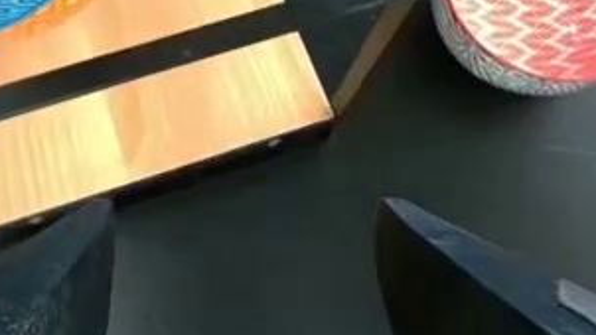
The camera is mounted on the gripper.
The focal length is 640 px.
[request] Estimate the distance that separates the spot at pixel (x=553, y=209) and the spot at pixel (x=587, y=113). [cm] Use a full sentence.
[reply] The real-world distance between the spot at pixel (x=553, y=209) and the spot at pixel (x=587, y=113) is approximately 6.9 centimetres.
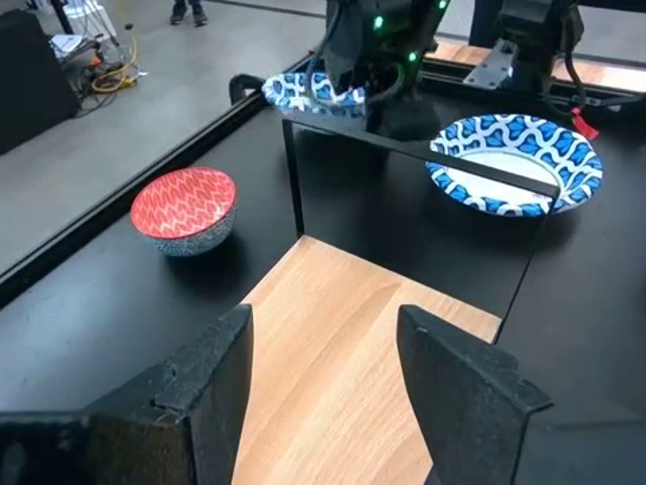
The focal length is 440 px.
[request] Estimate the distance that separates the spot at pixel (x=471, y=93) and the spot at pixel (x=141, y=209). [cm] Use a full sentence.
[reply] The real-world distance between the spot at pixel (x=471, y=93) and the spot at pixel (x=141, y=209) is approximately 52.1 centimetres.
